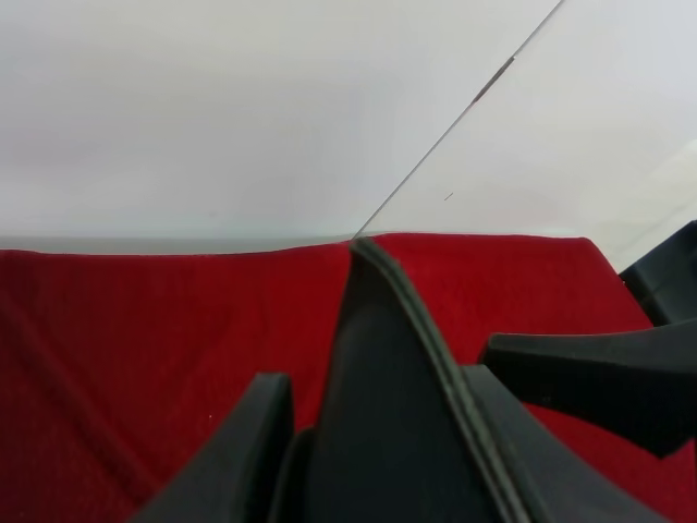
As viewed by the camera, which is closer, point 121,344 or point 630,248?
point 121,344

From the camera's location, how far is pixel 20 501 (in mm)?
318

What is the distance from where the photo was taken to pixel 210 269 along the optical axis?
47.5 cm

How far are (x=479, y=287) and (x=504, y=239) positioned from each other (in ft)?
0.331

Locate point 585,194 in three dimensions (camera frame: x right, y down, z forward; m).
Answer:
(0.234, -0.068, 0.669)

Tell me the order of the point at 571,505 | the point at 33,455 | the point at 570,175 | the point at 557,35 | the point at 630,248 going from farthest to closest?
the point at 630,248, the point at 570,175, the point at 557,35, the point at 33,455, the point at 571,505

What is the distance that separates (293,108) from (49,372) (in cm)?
20.3

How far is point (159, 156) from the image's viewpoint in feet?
1.305

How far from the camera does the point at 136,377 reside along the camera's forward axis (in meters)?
0.392

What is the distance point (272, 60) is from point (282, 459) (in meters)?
0.302

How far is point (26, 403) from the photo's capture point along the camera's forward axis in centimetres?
34.7

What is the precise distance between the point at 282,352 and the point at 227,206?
109 millimetres

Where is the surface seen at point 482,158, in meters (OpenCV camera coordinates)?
(0.107, -0.085, 0.541)

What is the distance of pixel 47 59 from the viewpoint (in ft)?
1.028

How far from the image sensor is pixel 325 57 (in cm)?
37.7

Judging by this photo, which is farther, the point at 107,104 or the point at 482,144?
the point at 482,144

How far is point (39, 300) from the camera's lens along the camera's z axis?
38.5 cm
